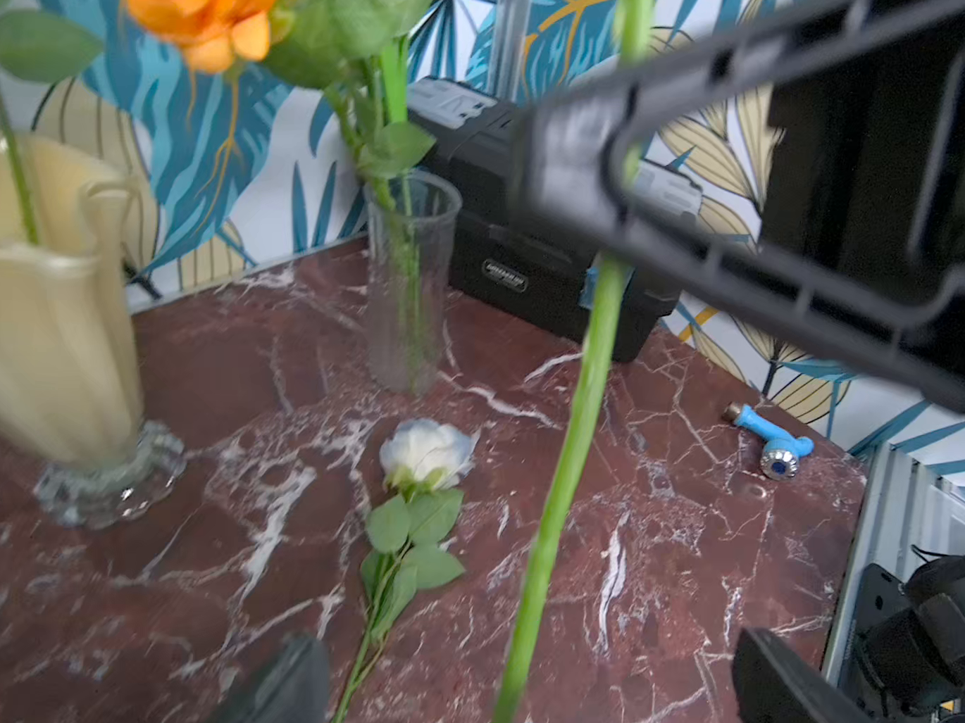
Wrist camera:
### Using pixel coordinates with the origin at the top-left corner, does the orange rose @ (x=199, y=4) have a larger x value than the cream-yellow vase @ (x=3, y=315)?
Yes

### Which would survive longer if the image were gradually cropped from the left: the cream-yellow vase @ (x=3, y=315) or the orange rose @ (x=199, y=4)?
The orange rose

